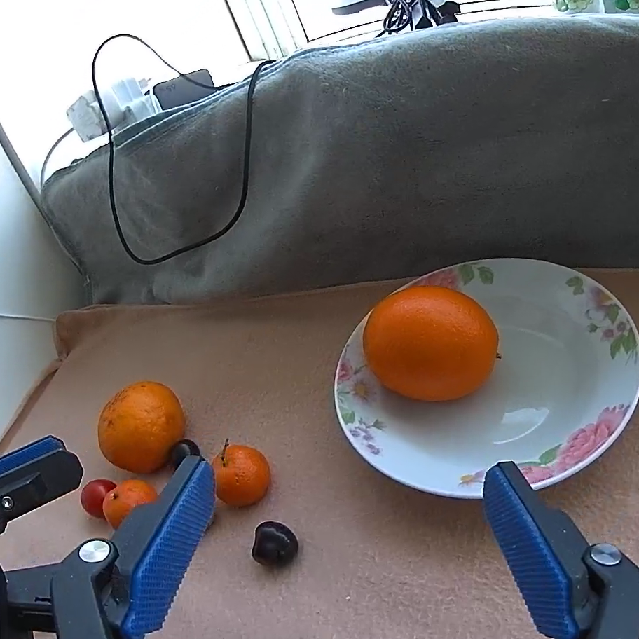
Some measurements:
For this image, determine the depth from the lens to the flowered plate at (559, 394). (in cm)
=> around 22.0 cm
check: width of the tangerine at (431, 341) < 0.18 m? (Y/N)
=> Y
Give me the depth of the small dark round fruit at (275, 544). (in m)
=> around 0.204 m
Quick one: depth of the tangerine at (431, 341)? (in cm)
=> around 21.9 cm
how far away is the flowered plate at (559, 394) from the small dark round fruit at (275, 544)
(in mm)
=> around 174 mm
